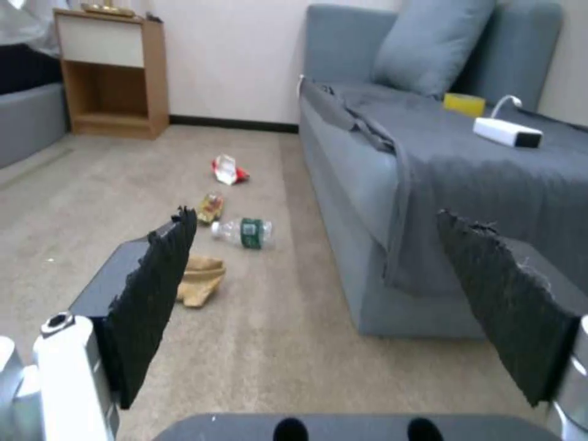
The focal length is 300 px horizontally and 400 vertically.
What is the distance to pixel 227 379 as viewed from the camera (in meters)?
0.52

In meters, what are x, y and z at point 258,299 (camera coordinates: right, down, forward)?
(-0.084, 0.136, 0.695)

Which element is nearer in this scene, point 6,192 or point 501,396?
point 501,396

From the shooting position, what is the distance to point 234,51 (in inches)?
70.24

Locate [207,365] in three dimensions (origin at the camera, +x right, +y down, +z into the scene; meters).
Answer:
(-0.160, 0.198, 0.542)

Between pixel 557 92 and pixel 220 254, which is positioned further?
pixel 557 92

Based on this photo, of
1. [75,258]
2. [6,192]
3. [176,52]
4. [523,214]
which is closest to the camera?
[523,214]

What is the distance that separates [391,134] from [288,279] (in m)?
0.37

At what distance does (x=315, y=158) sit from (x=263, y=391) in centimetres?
72.5

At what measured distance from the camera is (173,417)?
1.527 feet

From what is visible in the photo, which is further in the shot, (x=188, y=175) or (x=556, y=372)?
(x=188, y=175)

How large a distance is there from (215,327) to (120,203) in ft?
1.99

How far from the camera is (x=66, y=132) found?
4.919ft

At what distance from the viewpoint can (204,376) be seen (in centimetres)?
52.4

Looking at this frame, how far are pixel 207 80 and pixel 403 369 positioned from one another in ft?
5.54

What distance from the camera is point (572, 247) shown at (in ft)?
1.71

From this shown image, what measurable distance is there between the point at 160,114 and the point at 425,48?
1.39m

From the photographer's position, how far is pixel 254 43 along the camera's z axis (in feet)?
5.84

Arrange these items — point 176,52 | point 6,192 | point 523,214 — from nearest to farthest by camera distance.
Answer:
1. point 523,214
2. point 6,192
3. point 176,52

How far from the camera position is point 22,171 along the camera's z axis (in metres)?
1.12

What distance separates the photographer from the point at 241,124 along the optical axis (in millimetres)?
1930

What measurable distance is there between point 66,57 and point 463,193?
5.747 ft

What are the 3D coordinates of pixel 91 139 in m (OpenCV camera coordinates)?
(-1.024, -0.308, 1.489)
